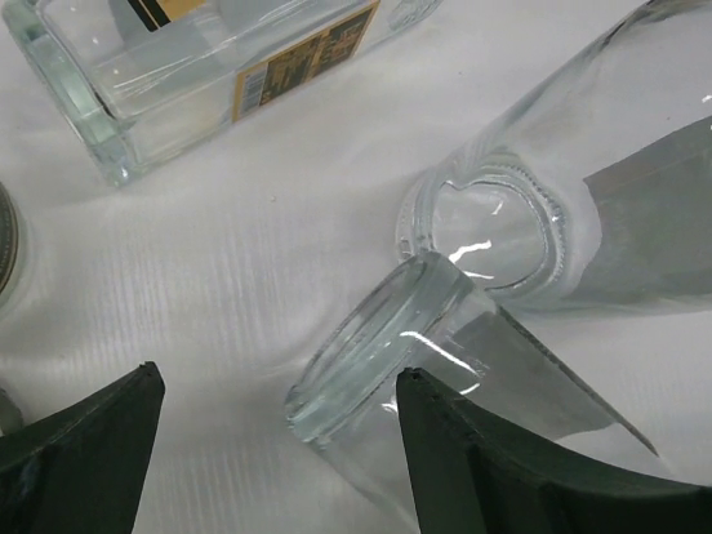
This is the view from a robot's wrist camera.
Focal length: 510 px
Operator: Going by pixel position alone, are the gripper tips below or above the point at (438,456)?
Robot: In the picture, the gripper tips are above the point at (438,456).
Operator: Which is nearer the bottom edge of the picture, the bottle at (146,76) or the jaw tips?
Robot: The jaw tips are nearer the bottom of the picture than the bottle at (146,76).
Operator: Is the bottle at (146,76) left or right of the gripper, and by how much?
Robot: 0.051m left, more or less.
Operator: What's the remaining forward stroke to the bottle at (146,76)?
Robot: Approximately 0.105m.
